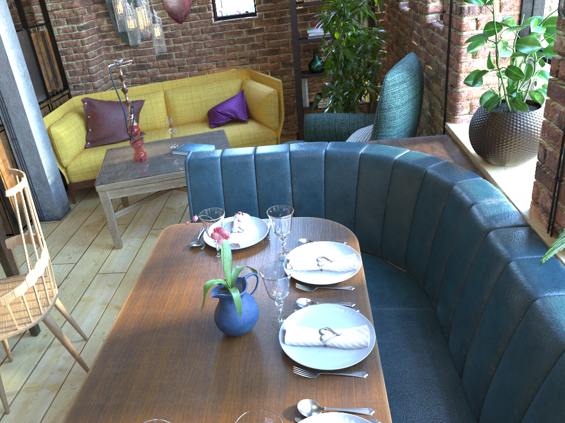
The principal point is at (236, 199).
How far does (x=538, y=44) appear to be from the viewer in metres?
1.60

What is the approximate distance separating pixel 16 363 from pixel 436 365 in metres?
1.98

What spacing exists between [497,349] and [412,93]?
1524 mm

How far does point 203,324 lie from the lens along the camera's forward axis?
1524 mm

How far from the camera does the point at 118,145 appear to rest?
4.24 m

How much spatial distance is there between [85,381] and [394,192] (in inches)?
56.8

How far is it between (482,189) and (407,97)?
34.1 inches

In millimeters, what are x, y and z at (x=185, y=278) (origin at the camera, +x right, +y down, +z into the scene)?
(-183, 291, 1767)

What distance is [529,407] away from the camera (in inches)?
45.2

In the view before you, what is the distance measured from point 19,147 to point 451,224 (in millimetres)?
3115

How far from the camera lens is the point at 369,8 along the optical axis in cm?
316

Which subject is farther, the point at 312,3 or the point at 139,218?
the point at 312,3

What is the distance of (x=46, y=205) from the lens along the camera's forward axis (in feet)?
12.7

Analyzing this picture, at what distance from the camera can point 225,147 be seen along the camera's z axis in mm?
3464

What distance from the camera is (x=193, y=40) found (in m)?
4.65

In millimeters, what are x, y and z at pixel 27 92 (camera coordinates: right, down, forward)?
(-1539, -782, 3576)

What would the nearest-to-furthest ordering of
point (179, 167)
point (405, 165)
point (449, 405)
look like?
point (449, 405)
point (405, 165)
point (179, 167)

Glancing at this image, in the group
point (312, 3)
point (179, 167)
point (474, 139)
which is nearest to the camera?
point (474, 139)

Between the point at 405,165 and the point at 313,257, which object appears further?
the point at 405,165

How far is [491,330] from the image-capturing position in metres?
1.37

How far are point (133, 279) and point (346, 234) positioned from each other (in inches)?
62.5

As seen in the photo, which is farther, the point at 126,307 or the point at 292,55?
the point at 292,55

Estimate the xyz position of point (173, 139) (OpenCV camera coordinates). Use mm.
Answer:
(-492, -465, 3801)
